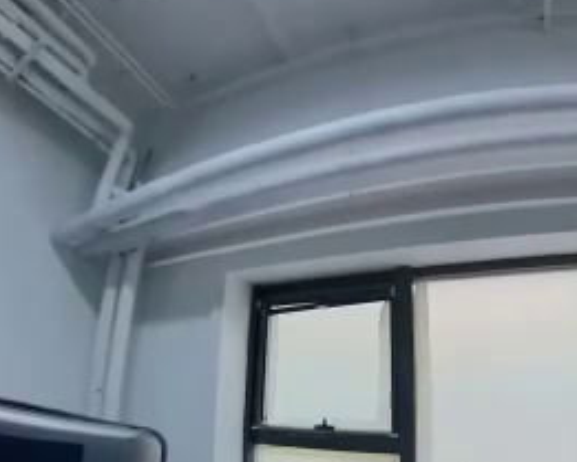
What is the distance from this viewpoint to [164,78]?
2573mm

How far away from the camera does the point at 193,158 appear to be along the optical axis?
233.8 centimetres

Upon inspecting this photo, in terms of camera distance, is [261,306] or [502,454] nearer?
[502,454]

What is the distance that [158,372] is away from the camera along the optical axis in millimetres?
1827

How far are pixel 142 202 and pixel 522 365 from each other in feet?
6.646

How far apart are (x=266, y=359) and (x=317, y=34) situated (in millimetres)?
2107

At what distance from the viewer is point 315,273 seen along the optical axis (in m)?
1.832

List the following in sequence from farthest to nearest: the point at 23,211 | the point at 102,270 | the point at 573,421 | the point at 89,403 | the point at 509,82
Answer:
the point at 102,270 → the point at 23,211 → the point at 89,403 → the point at 509,82 → the point at 573,421

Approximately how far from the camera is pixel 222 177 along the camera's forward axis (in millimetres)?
1445

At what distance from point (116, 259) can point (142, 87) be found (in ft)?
4.493

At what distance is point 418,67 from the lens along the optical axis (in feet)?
5.958

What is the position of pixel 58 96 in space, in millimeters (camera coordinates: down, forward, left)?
(-879, 1887, 1398)

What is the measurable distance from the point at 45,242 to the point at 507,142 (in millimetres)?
2554

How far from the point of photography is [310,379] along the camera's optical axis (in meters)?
1.712

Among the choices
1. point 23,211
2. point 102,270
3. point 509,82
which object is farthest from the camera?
point 102,270

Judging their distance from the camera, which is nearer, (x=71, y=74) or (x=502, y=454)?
(x=502, y=454)

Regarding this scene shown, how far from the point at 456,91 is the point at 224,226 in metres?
1.464

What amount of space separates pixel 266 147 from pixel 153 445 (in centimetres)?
128.8

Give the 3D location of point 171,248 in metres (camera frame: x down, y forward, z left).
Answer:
(0.099, 2.199, 0.778)

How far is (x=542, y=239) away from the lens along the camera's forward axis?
1.252 meters

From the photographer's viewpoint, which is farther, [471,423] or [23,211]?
[23,211]

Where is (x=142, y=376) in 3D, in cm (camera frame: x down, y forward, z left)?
(86.7, 187.5, 93.4)

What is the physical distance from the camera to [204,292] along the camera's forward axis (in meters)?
1.908
